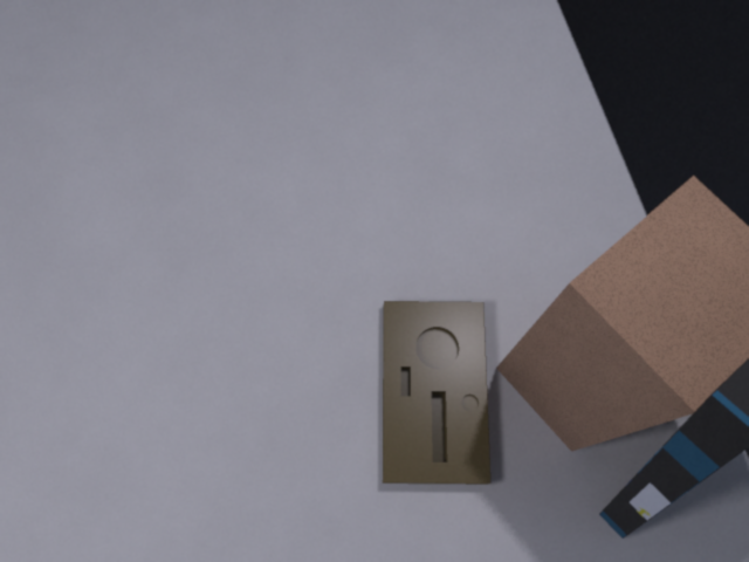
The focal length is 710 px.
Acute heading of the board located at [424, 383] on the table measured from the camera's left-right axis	89°
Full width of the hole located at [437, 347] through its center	0.030 meters
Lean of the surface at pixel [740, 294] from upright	90°
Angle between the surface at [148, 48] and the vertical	90°
